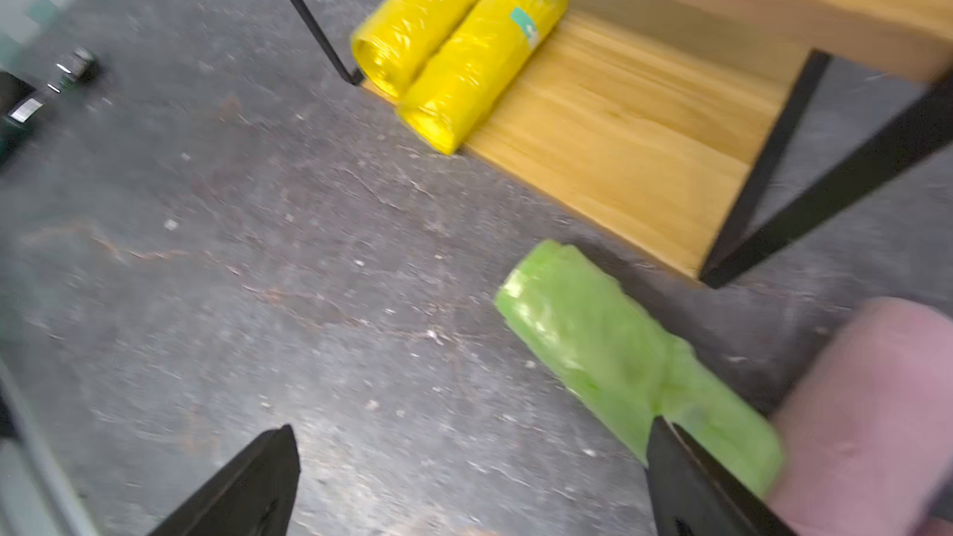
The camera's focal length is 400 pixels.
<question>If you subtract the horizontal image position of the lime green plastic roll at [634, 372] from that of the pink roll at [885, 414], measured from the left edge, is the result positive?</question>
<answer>Yes</answer>
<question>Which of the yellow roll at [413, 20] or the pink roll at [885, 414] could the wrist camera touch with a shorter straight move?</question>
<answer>The pink roll</answer>
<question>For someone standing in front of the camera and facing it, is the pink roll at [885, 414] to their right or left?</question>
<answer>Left</answer>
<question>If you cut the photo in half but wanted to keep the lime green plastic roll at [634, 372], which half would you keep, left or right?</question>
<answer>Right</answer>
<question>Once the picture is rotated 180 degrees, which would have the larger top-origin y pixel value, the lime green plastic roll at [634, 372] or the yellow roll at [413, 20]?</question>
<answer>The yellow roll</answer>
